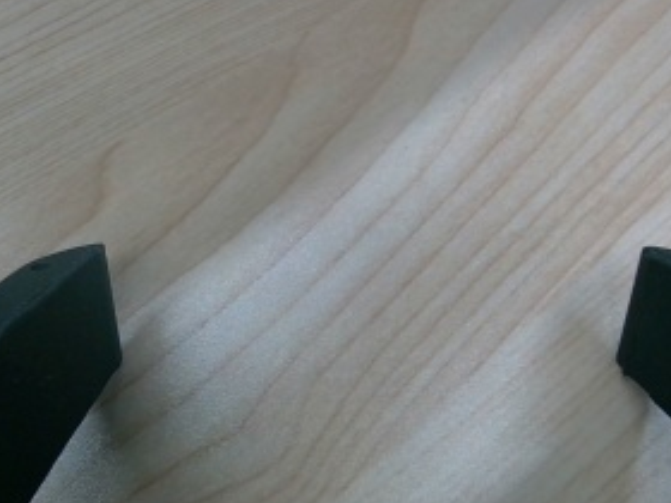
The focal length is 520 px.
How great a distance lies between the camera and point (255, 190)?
0.111 metres

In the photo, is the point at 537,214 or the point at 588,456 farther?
the point at 537,214

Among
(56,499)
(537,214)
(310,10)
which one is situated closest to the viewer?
(56,499)

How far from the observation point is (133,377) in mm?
93

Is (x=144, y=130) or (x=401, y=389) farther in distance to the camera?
(x=144, y=130)

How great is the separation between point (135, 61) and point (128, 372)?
78mm

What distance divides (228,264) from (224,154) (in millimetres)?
27

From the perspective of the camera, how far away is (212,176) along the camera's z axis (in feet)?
0.368

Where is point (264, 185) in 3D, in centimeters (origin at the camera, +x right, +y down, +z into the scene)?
(-1.5, -1.4, 11.1)

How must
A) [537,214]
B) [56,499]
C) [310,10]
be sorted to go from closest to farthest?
[56,499], [537,214], [310,10]

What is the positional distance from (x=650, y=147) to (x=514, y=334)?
0.187ft

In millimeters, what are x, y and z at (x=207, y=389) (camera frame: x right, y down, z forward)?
(-23, 25, 93)

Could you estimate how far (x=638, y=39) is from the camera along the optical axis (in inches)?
5.18

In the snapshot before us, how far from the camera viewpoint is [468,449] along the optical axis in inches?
3.50

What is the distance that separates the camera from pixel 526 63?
0.419 ft

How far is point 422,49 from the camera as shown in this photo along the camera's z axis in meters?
0.129

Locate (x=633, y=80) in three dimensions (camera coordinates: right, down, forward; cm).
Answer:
(7.1, -4.1, 12.6)

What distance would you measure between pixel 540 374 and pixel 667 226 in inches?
1.73

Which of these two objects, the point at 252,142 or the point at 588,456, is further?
the point at 252,142

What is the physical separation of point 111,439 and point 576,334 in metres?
0.087

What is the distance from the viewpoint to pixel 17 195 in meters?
0.109

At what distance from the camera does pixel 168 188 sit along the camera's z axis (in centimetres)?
11.1
